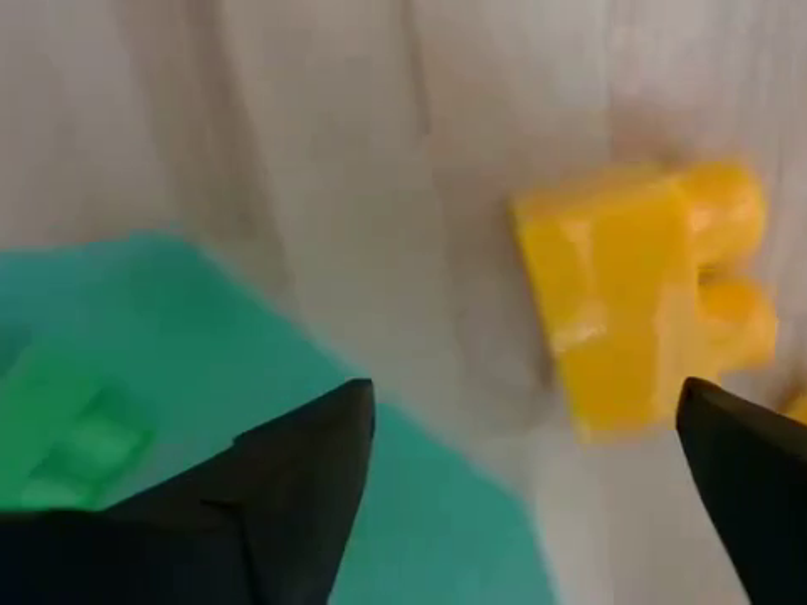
| EE-frame vertical error the yellow block @ column 639, row 293 | 0.008 metres up |
| the yellow block @ column 639, row 293 horizontal side vs hand | right |
| the yellow block @ column 639, row 293 depth estimate | 0.143 metres |
